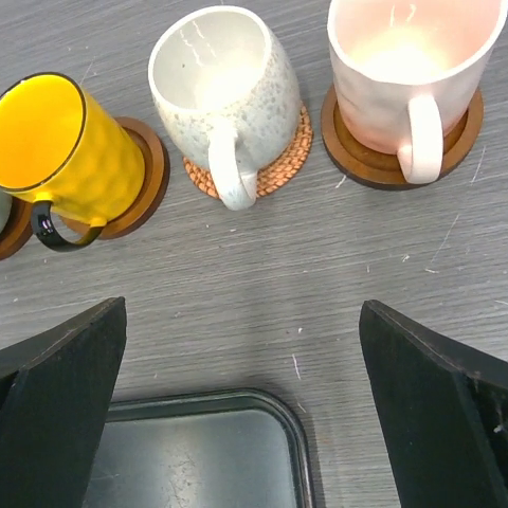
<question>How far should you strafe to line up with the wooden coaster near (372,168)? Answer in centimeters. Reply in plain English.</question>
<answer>Measured left/right from the fingertips, the wooden coaster near (372,168) sits 8.9 cm right.</answer>
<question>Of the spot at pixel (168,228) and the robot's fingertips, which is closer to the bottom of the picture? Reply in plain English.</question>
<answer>The robot's fingertips are nearer the bottom of the picture than the spot at pixel (168,228).</answer>
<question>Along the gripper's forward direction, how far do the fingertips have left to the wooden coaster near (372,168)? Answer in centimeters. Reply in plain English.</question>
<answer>The gripper's remaining advance to be level with the wooden coaster near (372,168) is 15.0 cm.</answer>
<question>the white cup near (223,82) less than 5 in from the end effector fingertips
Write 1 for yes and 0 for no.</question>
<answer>0</answer>
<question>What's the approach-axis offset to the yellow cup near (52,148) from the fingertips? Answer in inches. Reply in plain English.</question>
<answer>Measured along the approach axis, the fingertips are short of the yellow cup near (52,148) by 7.3 in.</answer>
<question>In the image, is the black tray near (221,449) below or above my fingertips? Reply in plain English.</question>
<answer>The black tray near (221,449) appears below the fingertips in the image.</answer>
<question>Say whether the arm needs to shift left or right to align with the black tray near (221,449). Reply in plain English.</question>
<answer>The side of the gripper that the black tray near (221,449) is on is the left.</answer>
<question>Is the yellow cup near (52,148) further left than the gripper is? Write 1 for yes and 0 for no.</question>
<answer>1</answer>
